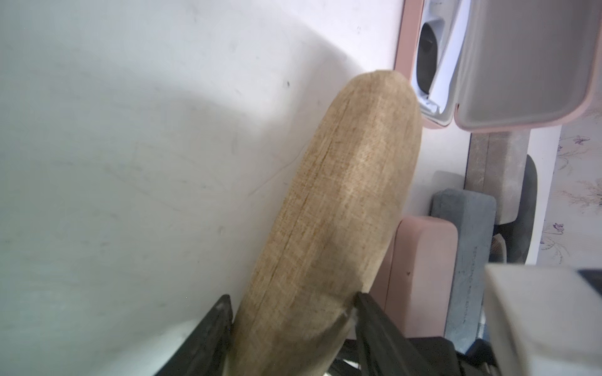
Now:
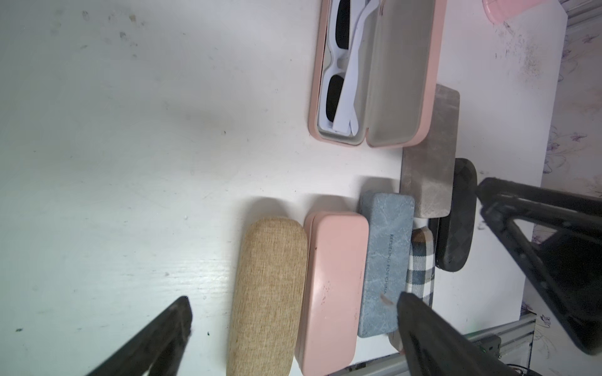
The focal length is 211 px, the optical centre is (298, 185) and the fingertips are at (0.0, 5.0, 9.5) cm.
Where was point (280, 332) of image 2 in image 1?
out of view
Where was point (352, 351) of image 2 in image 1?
out of view
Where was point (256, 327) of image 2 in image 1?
out of view
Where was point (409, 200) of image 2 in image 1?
[492, 202]
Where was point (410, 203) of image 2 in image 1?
[493, 206]
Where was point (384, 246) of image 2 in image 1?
[468, 262]
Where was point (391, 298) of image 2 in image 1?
[466, 330]
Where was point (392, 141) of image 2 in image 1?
[502, 121]
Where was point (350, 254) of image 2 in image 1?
[440, 276]
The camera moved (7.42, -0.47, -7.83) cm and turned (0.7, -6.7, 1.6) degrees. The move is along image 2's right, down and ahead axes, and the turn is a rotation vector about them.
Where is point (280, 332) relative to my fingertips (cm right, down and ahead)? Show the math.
Match in image 1: out of view, so can't triangulate
Depth ≈ 18.9 cm
Right of the camera ≈ -1.6 cm
Down from the camera ≈ 12.4 cm
From the fingertips = (right, down, depth) − fingertips = (-1.6, 12.4, 18.9) − (0.0, 5.0, 9.5) = (-1.6, 7.4, 9.4) cm
Between the fingers? no
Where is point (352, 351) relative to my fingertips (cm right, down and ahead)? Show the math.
Match in image 1: out of view, so can't triangulate
Depth ≈ 23.7 cm
Right of the camera ≈ 6.0 cm
Down from the camera ≈ 17.5 cm
From the fingertips = (right, down, depth) − fingertips = (6.0, 17.5, 23.7) − (0.0, 5.0, 9.5) = (6.0, 12.5, 14.2) cm
Between the fingers? no
